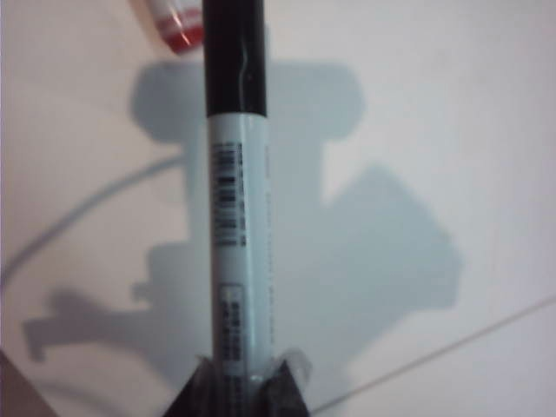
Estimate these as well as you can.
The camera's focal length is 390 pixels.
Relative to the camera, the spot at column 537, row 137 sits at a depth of 0.18 meters.
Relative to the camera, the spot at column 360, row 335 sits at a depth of 0.20 meters.
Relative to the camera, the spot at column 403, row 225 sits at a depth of 0.19 meters.
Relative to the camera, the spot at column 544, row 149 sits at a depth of 0.19 meters.
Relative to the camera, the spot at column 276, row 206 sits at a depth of 0.17 meters.
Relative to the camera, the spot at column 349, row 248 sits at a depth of 0.18 meters.
